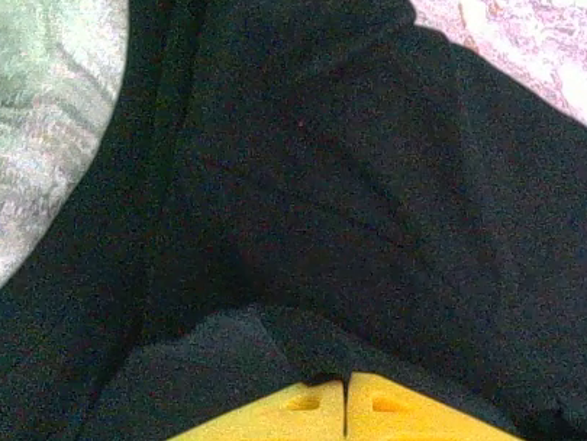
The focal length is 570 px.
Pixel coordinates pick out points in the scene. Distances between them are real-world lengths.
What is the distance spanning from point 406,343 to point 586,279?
9.9 cm

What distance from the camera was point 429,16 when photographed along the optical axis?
22.7 cm

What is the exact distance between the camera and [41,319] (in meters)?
0.20

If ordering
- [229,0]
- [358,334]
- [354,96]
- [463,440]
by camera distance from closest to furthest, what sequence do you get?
1. [463,440]
2. [229,0]
3. [354,96]
4. [358,334]

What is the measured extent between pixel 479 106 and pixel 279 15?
94 millimetres

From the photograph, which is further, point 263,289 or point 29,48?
point 263,289

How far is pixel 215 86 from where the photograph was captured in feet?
0.63

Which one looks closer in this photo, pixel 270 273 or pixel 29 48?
pixel 29 48

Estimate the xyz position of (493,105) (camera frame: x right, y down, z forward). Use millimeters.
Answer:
(85, -49, 234)

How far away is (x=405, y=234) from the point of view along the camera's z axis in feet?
0.74

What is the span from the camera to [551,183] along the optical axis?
0.823 feet

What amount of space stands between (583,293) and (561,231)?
0.04 m

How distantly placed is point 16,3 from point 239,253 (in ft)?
0.36

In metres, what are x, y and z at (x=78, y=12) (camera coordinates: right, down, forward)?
(-0.071, -0.070, 0.192)

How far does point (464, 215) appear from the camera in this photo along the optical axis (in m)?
0.23

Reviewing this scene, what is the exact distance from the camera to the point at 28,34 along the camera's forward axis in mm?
189

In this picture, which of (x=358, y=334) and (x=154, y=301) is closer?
(x=154, y=301)

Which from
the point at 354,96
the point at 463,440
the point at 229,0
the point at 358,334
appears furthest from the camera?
the point at 358,334

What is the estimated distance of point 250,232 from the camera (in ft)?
0.69

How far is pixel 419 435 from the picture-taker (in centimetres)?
7.1

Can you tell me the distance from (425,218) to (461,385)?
0.278ft

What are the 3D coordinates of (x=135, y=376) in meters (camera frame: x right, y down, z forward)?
(-0.056, 0.056, 0.210)

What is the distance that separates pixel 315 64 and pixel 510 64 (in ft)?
0.33
